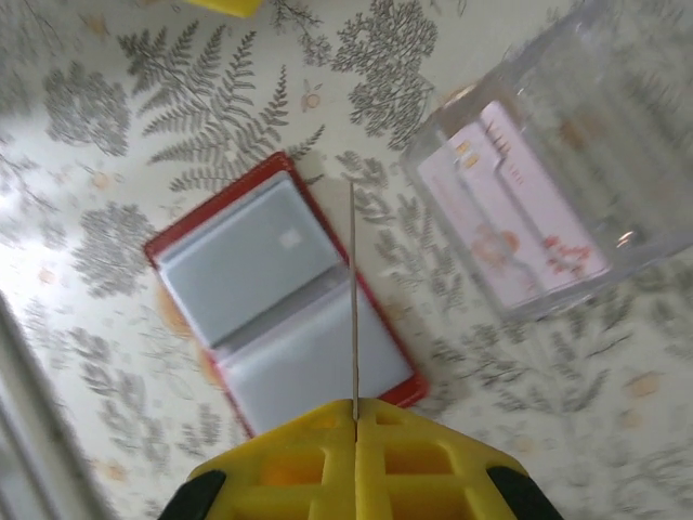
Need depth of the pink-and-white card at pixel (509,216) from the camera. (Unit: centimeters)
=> Approximately 19 centimeters
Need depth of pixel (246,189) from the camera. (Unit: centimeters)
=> Approximately 24 centimeters
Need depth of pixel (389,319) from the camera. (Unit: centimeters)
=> Approximately 23 centimeters
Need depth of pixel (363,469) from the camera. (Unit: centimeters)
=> Approximately 6 centimeters
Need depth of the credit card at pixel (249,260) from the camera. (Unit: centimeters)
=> Approximately 24 centimeters
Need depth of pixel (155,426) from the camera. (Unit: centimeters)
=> Approximately 26 centimeters
